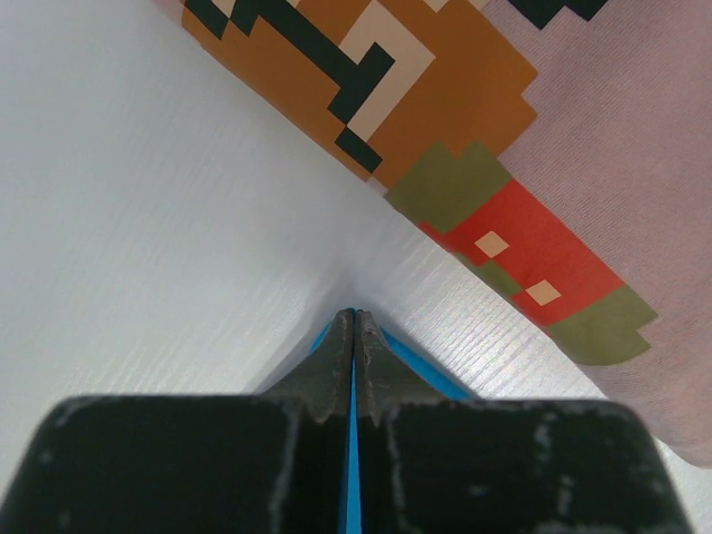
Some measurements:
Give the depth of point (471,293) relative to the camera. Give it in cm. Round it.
Approximately 16 centimeters

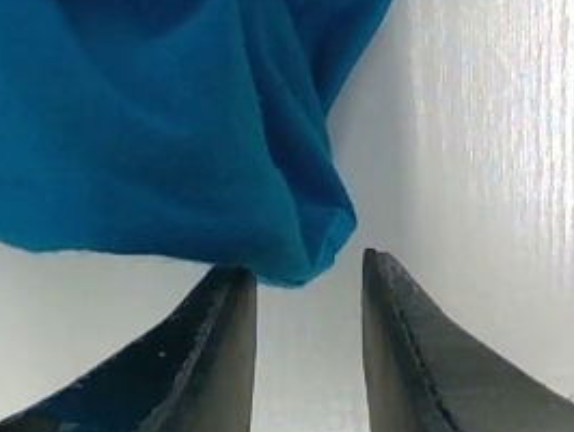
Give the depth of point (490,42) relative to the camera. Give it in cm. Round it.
Approximately 18 centimeters

